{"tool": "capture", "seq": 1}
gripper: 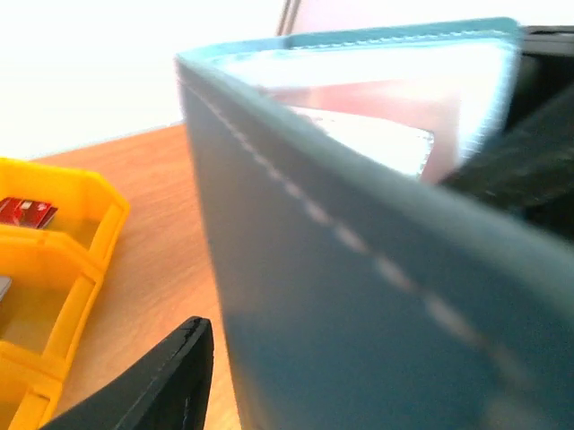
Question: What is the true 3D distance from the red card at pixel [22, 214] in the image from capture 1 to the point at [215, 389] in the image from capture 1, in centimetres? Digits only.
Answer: 31.9

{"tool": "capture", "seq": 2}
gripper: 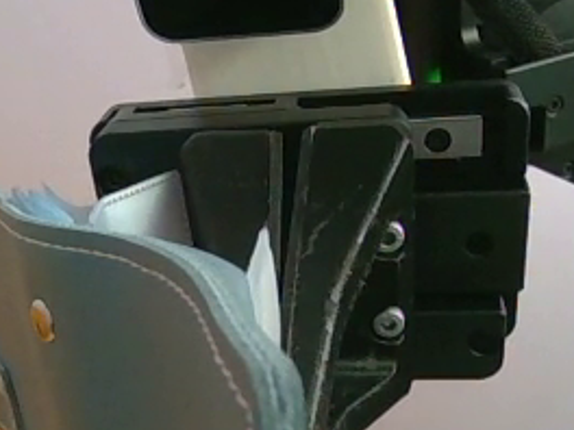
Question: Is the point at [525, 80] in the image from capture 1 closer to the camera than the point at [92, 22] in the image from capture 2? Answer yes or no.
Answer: Yes

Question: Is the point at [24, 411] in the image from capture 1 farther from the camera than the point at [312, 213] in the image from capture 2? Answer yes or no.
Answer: Yes

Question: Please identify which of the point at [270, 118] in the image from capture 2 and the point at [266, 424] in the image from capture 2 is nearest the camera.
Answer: point at [266, 424] in the image from capture 2

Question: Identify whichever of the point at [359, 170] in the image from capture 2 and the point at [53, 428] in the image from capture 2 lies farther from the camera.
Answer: point at [359, 170] in the image from capture 2

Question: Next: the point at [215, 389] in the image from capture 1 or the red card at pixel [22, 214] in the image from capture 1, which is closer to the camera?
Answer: point at [215, 389] in the image from capture 1

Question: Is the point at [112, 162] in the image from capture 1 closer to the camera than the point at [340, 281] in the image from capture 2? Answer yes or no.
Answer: No

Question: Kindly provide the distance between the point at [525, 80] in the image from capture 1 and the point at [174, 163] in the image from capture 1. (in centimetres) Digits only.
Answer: 59.7

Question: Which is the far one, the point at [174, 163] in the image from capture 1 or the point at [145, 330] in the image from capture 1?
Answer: point at [174, 163] in the image from capture 1

